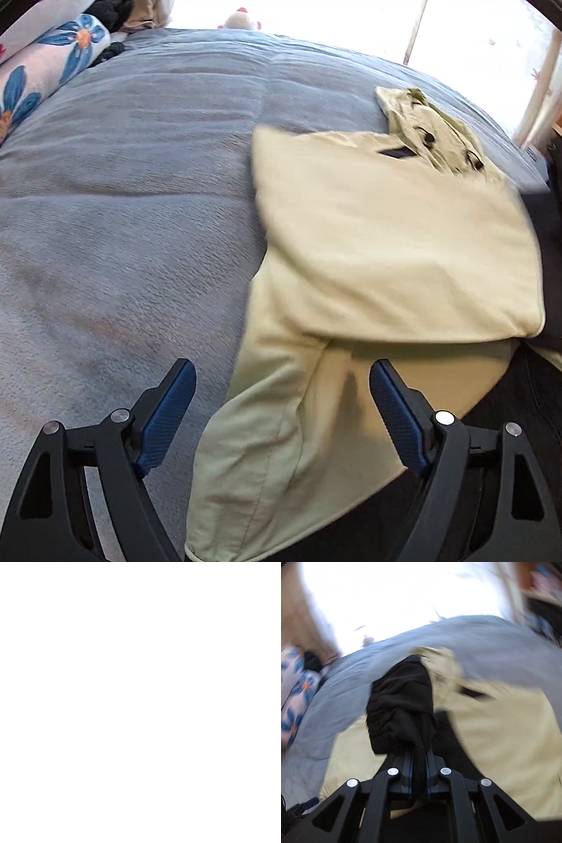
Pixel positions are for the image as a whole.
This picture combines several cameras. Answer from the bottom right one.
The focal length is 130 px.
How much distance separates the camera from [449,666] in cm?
37.6

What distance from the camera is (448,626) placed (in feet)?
2.371

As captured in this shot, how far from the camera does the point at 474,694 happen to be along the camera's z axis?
0.985 ft

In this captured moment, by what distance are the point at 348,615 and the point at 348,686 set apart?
3.099 ft

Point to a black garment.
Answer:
(400,704)

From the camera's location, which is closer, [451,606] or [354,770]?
[354,770]

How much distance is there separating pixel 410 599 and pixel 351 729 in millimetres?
1091

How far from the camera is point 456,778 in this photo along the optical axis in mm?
65

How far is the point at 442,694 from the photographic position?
33.0 cm

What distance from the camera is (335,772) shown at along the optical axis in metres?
0.240

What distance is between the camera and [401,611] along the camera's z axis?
0.962 m

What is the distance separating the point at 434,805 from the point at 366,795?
0.155 m

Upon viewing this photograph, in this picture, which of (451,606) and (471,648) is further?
(451,606)

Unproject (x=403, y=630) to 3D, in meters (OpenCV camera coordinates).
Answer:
(-0.157, -0.651, 1.057)

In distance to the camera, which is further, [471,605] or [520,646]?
[471,605]

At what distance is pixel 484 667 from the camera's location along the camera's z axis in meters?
0.365

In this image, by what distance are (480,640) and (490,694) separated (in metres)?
0.344

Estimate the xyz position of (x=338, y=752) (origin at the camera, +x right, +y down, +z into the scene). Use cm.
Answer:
(-22.9, 13.4, 29.1)
